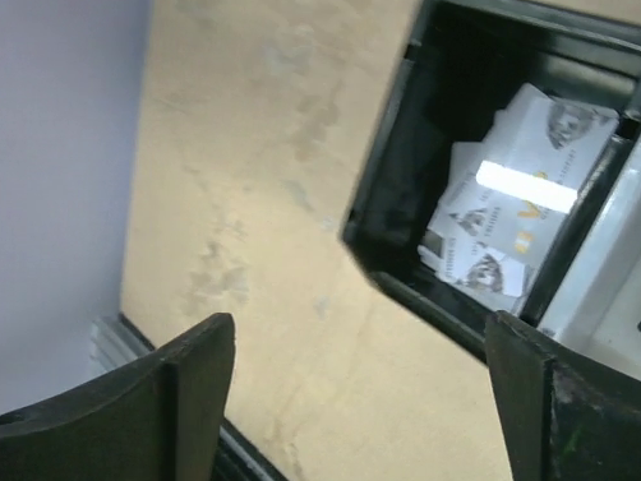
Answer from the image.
Query: Depth of the spot at pixel <627, 272> from the viewer? Measure in cm. Format: JSON
Result: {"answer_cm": 24.2}
Query: The spot at pixel <345, 285> further away than the spot at pixel <573, 138>? Format: JSON
Result: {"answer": true}
Query: Please tell me the depth of the spot at pixel <7, 202> as seen from the camera. Measure in cm. Format: JSON
Result: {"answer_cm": 58.0}
Query: How much farther off is the spot at pixel <113, 100> than the spot at pixel <7, 424>? Measure in cm. Format: JSON
Result: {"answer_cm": 53.4}
Query: Give me the depth of the spot at pixel <433, 186>. Measure in cm. Format: JSON
Result: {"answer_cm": 31.0}
